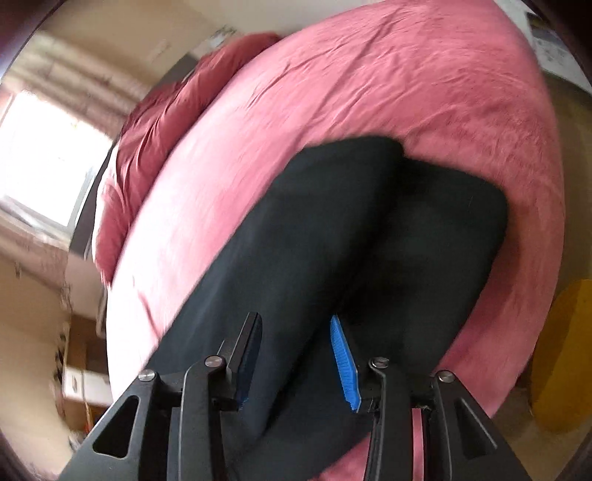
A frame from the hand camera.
How far apart are the spot at (x=432, y=163) and the spot at (x=245, y=345) in real space, point to point in inches? A rough figure will do. Just the number. Answer: 6
Camera-to-spot at (x=223, y=160) range in inches? A rough figure will do. Just the number. Answer: 14
Kindly provide the distance between the spot at (x=415, y=303) and the spot at (x=223, y=160). Measure in inches. A rough figure will do. Just the number. Answer: 14
the depth at the spot at (x=348, y=436) in inches? A rough figure will do. Just the number. Answer: 4
In the actual world, the spot at (x=384, y=120) is how far from the spot at (x=370, y=251) in inches? A rough figure will do. Just the number. Answer: 5
